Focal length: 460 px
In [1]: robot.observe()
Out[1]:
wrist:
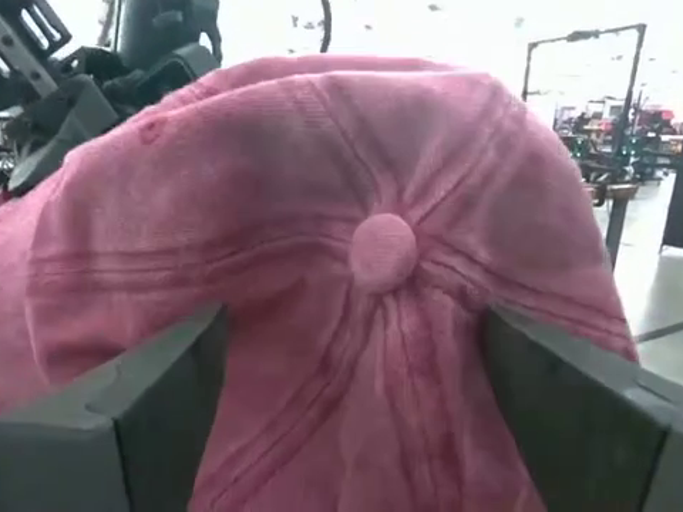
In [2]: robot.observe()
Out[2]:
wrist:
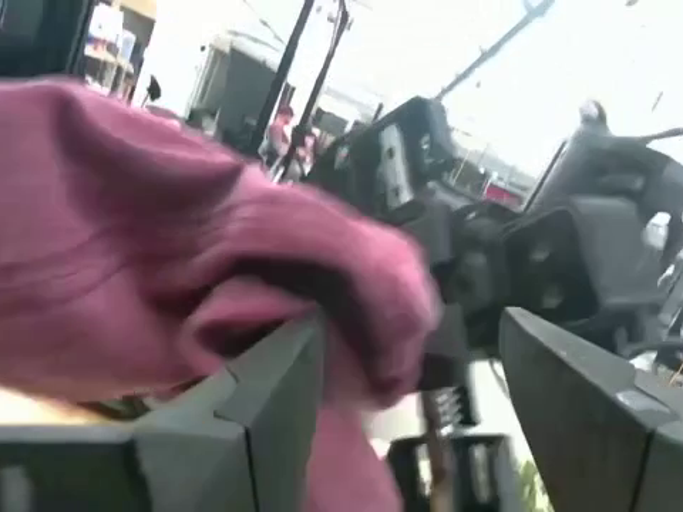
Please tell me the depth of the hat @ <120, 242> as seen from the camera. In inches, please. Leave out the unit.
4.7
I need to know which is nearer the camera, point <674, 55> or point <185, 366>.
point <185, 366>
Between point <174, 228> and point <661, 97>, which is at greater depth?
point <661, 97>
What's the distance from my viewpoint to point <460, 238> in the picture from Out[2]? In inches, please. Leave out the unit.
7.9
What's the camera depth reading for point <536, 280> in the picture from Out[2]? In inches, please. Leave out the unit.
7.2
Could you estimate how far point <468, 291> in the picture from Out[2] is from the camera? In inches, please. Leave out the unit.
7.7
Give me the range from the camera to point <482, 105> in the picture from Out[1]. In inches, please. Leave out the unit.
4.2
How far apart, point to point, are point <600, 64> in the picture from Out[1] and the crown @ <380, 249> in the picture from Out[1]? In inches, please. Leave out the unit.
164.8
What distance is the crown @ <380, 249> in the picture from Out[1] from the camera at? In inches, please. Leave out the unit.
4.1
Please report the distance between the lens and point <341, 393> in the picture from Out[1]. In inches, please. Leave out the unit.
4.1
